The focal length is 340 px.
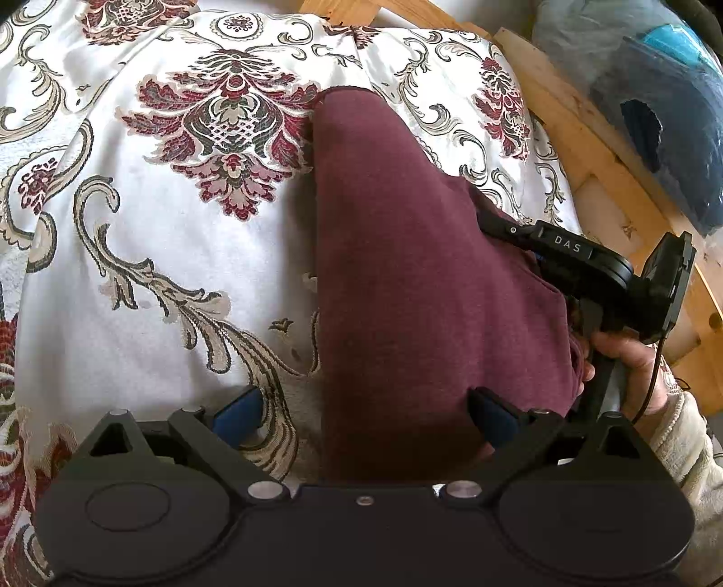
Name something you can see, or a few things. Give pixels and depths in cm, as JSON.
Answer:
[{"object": "maroon cloth", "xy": [407, 270], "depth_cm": 15.5}]

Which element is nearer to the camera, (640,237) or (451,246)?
(451,246)

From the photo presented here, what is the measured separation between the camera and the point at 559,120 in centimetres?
43.4

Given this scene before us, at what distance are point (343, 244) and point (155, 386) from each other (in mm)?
108

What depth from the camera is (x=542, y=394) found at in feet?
0.558

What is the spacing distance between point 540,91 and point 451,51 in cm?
21.0

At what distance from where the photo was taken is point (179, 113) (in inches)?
7.01

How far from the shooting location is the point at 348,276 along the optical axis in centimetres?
15.6

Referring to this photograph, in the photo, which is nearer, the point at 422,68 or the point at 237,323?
the point at 237,323

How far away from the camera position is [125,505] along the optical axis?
45mm

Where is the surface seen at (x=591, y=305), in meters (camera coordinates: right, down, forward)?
(0.178, -0.005, 0.226)

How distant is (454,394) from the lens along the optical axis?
0.139m

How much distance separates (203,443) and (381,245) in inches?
4.58

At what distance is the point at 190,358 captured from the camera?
13.3cm

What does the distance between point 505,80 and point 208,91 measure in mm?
409

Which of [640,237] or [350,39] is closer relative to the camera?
[350,39]

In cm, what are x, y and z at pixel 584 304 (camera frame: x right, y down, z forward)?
(17.5, -0.6, 23.1)

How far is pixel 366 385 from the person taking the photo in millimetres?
139
